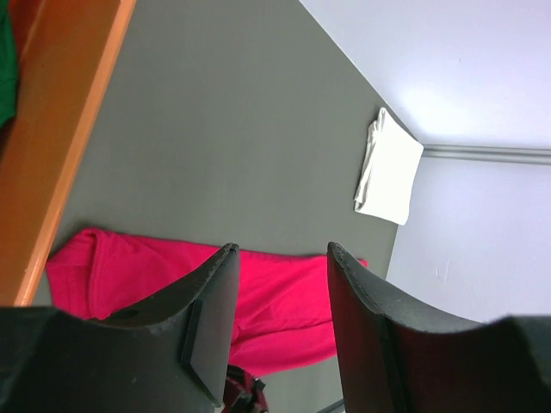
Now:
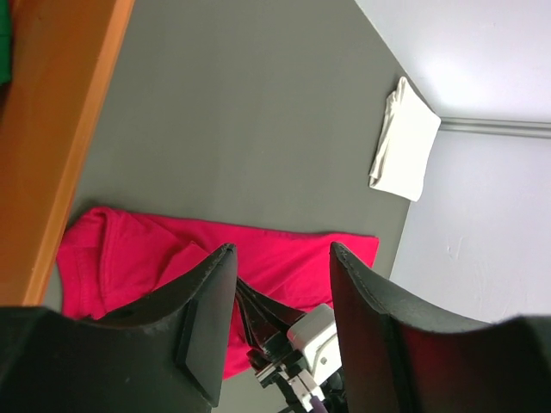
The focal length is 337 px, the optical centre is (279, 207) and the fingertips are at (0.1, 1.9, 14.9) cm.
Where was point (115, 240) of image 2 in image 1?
[104, 259]
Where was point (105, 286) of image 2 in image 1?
[93, 304]
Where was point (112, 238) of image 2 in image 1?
[102, 257]
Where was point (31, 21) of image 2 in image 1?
[35, 68]
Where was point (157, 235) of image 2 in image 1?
[144, 255]
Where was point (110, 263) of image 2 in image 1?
[99, 281]
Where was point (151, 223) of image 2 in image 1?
[138, 243]
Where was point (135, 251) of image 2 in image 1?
[123, 270]
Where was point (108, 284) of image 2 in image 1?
[96, 301]
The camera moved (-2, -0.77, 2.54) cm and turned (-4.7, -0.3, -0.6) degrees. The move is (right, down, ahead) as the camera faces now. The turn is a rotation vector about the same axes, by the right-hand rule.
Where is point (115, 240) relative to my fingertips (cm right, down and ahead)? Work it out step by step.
Match in image 1: (104, 259)
Lens distortion: small
With the camera's turn undone = (104, 259) rotated by (4.7, 0.3, 0.6) degrees = (107, 229)
Disparity in y = 229 - 240 = -11 px
Pixels from centre = 229 - 207 = 22 px
Depth = (focal length * move down - pixels from centre * move ahead) / disparity = (337 * (-0.77) - 22 * 2.54) / (-11) = (-259.49 - 55.88) / (-11) = -315.37 / (-11) = 28.7 cm
Right of the camera = (x - centre x) * depth / focal length = (115 - 279) * 28.7 / 337 = -14.0 cm
Down from the camera = (y - centre y) * depth / focal length = (240 - 207) * 28.7 / 337 = 2.8 cm
From the fingertips = (right, down, depth) - fingertips = (-14.0, 2.8, 28.7) - (0.1, 1.9, 14.9) = (-14.1, 0.9, 13.8) cm
Between the fingers? no
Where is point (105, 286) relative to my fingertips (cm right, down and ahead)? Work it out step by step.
Match in image 1: (93, 304)
Lens distortion: small, but the shift is too small to rely on once the turn is undone
Depth by eye ≈ 30.1 cm
Right of the camera ≈ -15.7 cm
Down from the camera ≈ 7.2 cm
From the fingertips = (right, down, depth) - fingertips = (-15.7, 7.2, 30.1) - (0.1, 1.9, 14.9) = (-15.8, 5.3, 15.2) cm
Between the fingers? no
